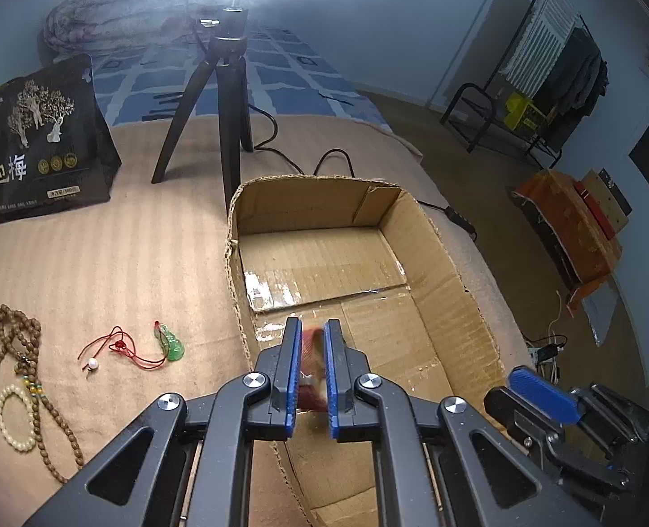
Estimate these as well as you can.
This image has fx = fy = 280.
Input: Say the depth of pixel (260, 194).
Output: 21.9 cm.
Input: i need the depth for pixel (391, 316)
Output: 24.5 cm.
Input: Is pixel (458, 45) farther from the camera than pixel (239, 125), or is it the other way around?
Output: Pixel (458, 45).
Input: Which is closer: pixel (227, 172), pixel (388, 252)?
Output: Pixel (227, 172).
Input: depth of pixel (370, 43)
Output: 122.4 cm.
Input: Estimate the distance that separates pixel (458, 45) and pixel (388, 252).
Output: 195.3 cm.
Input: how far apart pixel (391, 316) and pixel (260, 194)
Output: 15.7 cm.
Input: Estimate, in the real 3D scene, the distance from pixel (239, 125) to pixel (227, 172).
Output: 4.4 cm.
